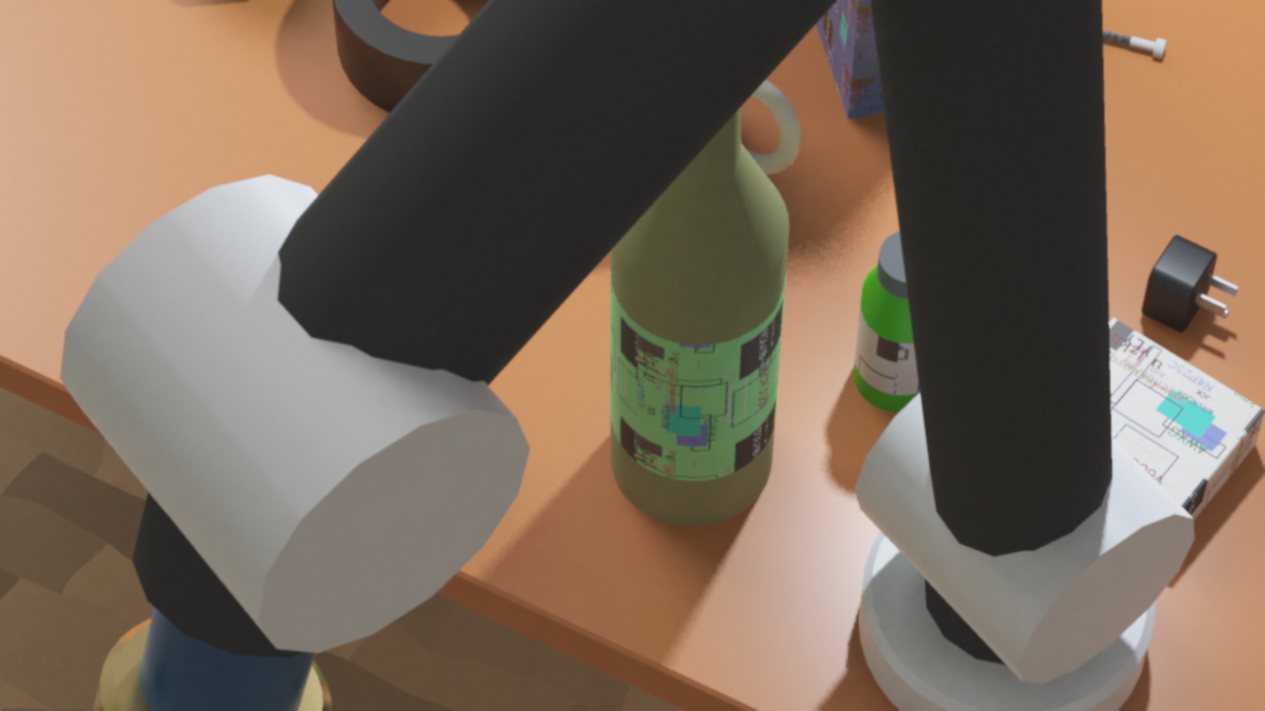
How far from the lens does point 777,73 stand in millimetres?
1785

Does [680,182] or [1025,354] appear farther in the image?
[680,182]

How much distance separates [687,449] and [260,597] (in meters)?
0.565

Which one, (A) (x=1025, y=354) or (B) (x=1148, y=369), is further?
(B) (x=1148, y=369)

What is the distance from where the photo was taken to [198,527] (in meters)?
1.048

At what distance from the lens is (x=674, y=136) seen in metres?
1.029

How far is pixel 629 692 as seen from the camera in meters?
2.401

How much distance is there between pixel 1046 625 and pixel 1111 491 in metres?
0.062

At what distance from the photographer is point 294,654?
3.621 ft

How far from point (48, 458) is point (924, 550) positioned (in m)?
1.133

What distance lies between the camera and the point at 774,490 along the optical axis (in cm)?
164.8

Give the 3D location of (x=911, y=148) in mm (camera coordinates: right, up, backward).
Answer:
(95, 71, -1206)

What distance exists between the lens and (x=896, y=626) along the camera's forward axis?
5.142ft

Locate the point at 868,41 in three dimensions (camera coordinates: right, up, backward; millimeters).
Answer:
(115, 153, -1720)

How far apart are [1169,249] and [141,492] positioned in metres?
1.017

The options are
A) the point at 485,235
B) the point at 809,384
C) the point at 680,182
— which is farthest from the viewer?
the point at 809,384

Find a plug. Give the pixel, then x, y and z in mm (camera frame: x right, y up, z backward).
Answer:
[1183,284], at (260, 33, -1669)

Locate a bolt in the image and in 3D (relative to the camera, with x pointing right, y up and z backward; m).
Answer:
(1138, 42), at (0.256, 0.158, -1.789)

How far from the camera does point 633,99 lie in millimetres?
1016
